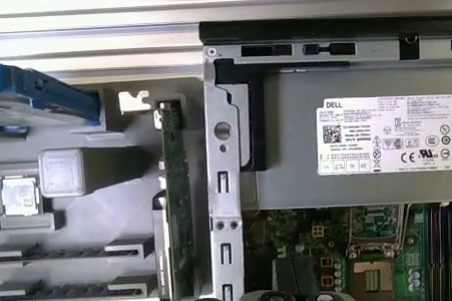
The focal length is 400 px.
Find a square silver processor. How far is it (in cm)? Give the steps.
Location: (19, 191)
Edge pixels: (1, 196), (39, 196)
Apparent size = 39 - 1 = 38 px
Real size: about 3.4 cm
Distance = focal length * real size / apparent size = 400 * 3.4 / 38 = 35.8 cm
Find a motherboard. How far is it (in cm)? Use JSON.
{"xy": [427, 256], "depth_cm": 36.7}
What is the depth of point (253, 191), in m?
0.222
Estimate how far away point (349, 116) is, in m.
0.222
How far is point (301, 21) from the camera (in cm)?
20.6
